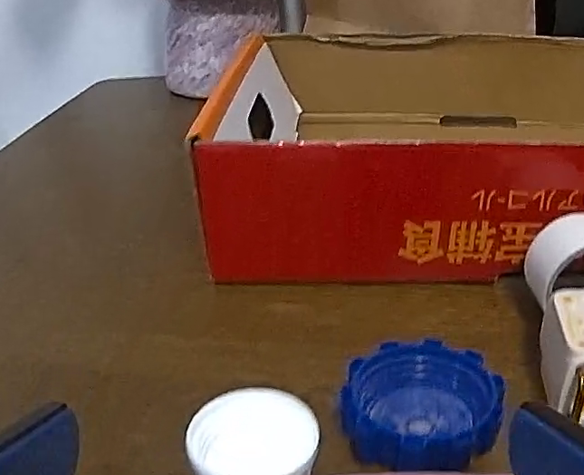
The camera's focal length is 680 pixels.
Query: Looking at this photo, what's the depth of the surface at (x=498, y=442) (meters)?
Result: Estimated at 0.214 m.
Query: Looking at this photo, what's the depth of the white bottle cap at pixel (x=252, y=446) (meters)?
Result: Estimated at 0.200 m.
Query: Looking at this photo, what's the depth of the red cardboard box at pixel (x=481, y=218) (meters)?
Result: Estimated at 0.285 m.
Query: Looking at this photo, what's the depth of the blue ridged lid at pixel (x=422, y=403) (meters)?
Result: Estimated at 0.217 m.
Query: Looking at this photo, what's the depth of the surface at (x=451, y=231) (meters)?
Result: Estimated at 0.289 m.
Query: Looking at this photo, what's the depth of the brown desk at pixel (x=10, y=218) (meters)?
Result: Estimated at 0.394 m.
